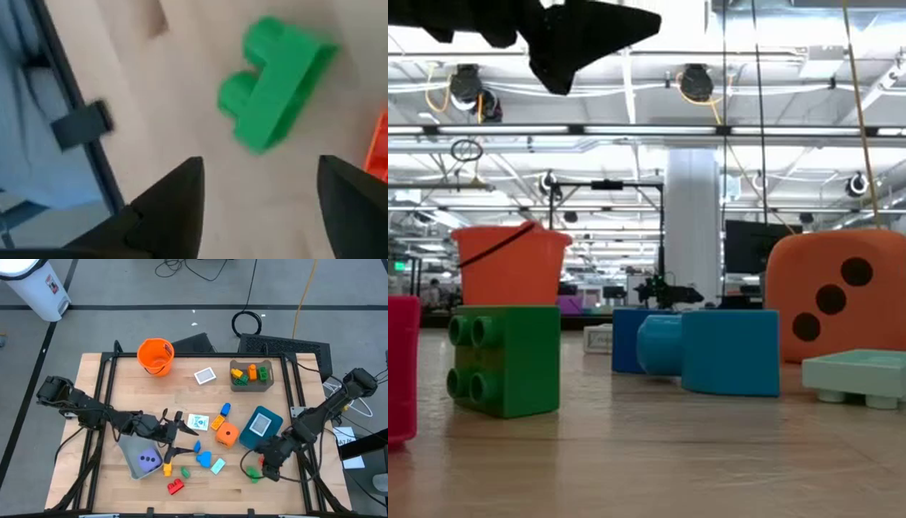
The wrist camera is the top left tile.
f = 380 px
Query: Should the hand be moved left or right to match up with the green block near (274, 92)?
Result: That's right.
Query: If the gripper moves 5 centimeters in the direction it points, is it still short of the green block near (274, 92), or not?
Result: Yes.
